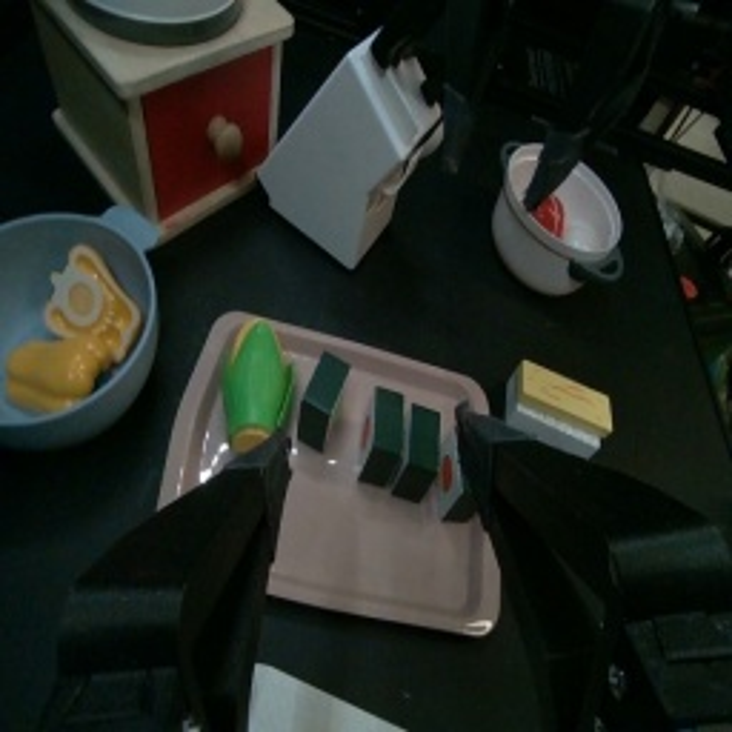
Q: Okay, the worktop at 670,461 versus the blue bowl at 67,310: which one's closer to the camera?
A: the blue bowl
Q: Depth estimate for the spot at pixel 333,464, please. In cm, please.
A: That's 30.3cm.
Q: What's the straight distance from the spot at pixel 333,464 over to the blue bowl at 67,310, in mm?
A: Just about 189mm.
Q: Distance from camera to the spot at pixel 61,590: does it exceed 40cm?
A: no
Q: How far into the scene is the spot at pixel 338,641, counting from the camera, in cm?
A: Roughly 25.9cm from the viewpoint.
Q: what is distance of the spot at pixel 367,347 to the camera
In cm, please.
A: 34.4cm, roughly.
